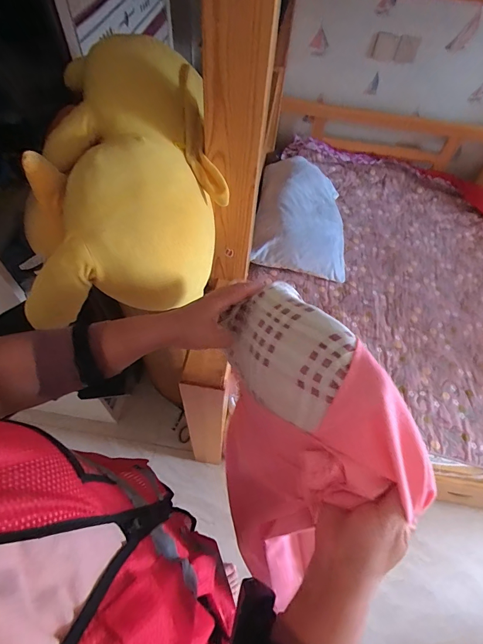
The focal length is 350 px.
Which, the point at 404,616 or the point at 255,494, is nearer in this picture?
the point at 255,494

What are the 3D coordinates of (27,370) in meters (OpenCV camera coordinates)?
(-0.254, 0.057, 0.414)

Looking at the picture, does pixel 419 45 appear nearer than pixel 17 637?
No

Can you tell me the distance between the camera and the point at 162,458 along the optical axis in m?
1.33

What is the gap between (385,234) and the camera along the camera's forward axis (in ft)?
4.96

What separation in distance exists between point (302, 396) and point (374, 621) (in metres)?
1.24

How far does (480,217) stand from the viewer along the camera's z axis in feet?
5.13

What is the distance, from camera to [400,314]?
129.6cm

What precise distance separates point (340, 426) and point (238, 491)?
0.25 meters

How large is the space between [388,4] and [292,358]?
1633mm

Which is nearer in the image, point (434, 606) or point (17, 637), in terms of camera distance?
point (17, 637)

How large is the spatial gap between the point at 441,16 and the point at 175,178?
1.48 metres

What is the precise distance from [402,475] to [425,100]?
6.023 ft

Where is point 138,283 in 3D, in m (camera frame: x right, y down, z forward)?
(-0.165, -0.061, 0.557)

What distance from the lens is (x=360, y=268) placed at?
140.6cm

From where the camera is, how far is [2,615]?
0.19 m

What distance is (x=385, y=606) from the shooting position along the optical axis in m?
1.15

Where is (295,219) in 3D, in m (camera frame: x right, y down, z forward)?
(0.205, -0.387, 1.317)

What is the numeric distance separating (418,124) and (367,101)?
28.7 centimetres

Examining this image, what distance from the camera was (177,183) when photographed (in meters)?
0.58

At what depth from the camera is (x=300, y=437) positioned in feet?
1.21

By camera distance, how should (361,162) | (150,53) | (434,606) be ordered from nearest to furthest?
(150,53) → (434,606) → (361,162)

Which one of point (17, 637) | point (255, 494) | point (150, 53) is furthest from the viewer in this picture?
point (150, 53)
